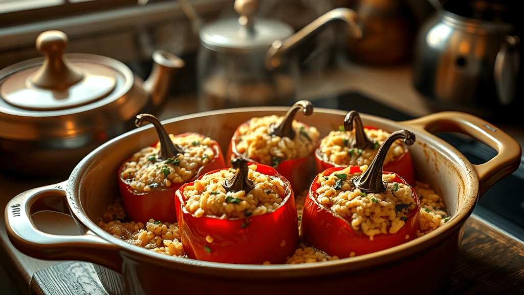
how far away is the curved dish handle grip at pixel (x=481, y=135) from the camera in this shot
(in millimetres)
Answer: 635 millimetres
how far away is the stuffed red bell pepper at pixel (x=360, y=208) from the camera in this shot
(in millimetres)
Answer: 531 millimetres
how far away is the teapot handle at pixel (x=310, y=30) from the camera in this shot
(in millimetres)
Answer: 831 millimetres
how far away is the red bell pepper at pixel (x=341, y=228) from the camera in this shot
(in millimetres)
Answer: 530 millimetres
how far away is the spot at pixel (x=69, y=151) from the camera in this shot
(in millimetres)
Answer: 714 millimetres
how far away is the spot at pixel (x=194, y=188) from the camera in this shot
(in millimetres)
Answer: 554 millimetres
